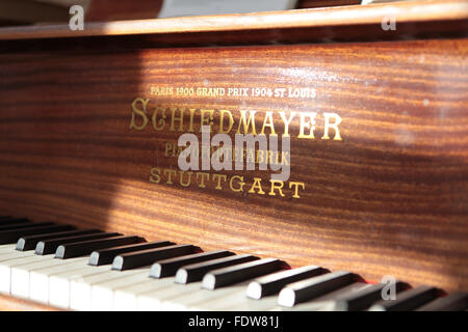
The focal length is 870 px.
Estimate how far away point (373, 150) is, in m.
0.537
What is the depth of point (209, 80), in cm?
60.3
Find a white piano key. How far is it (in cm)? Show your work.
Location: (184, 297)
Endpoints: (138, 303), (245, 287)
Apparent size = √((245 − 138)² + (303 − 287)²) = 108 px
Actual size ≈ 6.1 cm
Distance = focal length × actual size ÷ apparent size = 870 × 6.1 ÷ 108 = 49.1 cm
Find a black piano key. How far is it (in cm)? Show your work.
Location: (93, 246)
Endpoints: (55, 253), (143, 238)
Apparent size = √((143 − 55)² + (253 − 238)²) = 89 px
Actual size ≈ 6.0 cm
Distance = focal length × actual size ÷ apparent size = 870 × 6.0 ÷ 89 = 58.7 cm
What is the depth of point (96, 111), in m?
0.661
